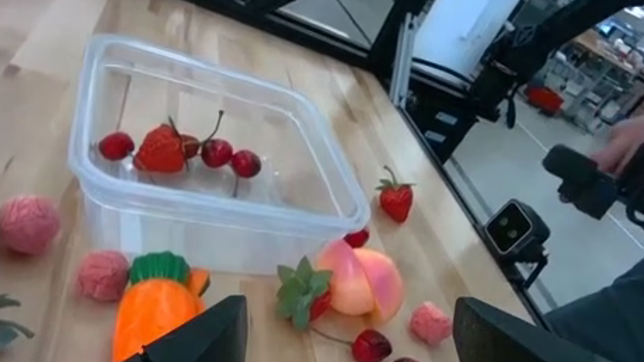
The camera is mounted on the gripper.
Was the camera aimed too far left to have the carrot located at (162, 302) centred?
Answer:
No.
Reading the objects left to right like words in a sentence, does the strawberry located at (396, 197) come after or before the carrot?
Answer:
After.
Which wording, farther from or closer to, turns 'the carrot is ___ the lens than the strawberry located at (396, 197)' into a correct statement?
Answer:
Closer to.
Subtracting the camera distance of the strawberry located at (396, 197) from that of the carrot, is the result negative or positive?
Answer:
Negative.
